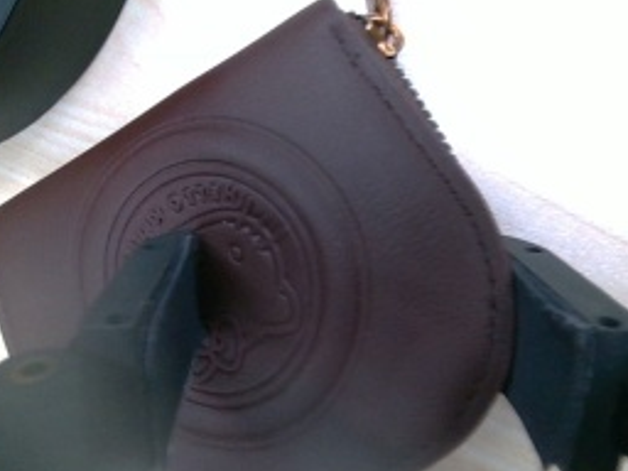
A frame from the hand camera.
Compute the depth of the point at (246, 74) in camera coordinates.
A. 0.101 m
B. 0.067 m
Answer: A
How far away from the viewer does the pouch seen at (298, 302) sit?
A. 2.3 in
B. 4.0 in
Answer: B
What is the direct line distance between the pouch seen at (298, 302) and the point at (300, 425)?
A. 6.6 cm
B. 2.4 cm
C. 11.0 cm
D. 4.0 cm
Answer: B
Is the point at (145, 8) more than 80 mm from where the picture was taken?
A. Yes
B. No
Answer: A
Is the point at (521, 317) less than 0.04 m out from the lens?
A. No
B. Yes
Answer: A
